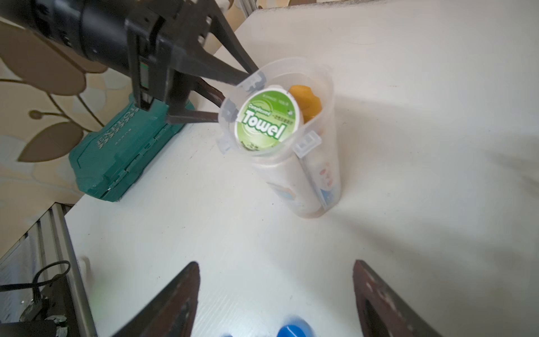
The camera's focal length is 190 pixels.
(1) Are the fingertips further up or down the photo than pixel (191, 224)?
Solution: down
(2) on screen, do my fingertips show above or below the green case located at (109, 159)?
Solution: below
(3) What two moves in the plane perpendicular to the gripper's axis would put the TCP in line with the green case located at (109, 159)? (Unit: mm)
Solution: 306 left / 58 down
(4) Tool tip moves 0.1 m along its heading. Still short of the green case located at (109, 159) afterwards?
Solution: yes
